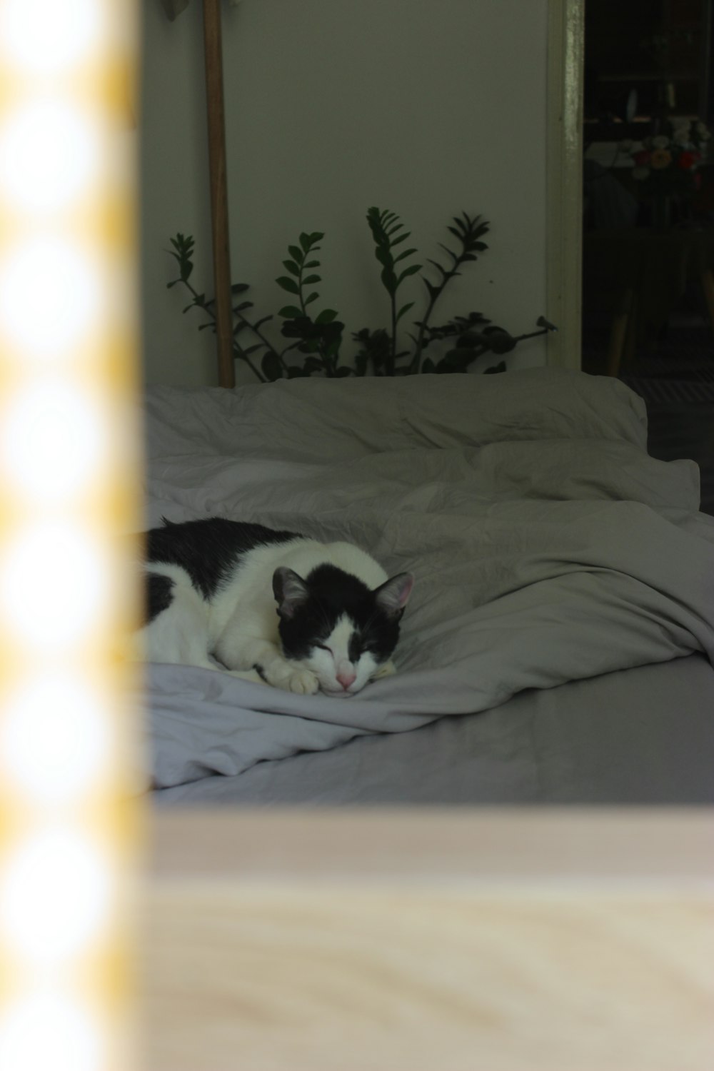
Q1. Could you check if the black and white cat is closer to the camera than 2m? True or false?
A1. True.

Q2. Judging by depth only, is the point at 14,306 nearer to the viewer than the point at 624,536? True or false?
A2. True.

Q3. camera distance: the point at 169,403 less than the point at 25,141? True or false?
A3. False.

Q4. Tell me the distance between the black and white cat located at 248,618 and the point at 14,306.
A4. 0.74m.

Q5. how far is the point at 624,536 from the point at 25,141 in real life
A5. 0.81m.

